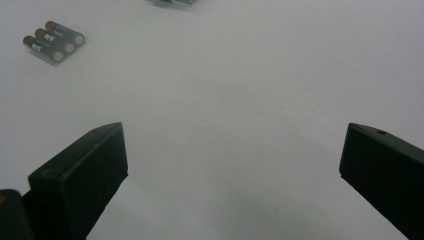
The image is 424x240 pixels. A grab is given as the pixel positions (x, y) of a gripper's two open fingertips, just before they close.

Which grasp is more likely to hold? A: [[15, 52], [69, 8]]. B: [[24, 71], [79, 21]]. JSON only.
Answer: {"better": "B", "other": "misses"}

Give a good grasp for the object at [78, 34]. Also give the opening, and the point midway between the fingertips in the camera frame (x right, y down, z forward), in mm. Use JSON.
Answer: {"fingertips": [[28, 68], [80, 24]], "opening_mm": 78, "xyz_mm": [-172, -83, 239]}

